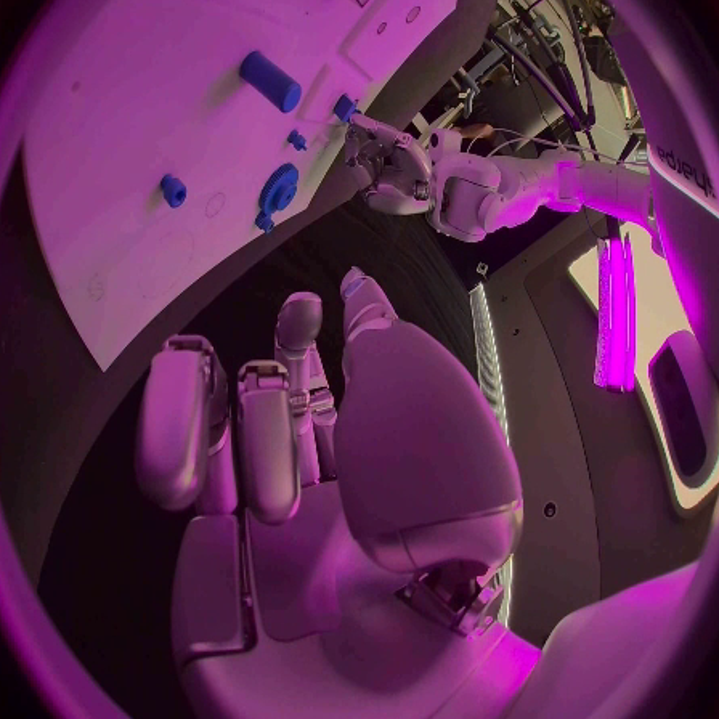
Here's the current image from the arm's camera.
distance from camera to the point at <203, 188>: 5 inches
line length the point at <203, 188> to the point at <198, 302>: 7 inches
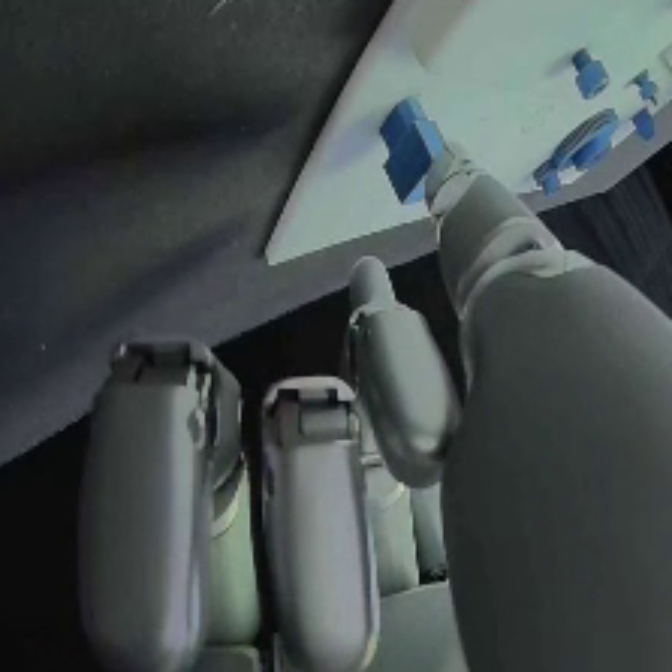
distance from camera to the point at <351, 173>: 6 inches
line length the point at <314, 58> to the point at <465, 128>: 4 inches
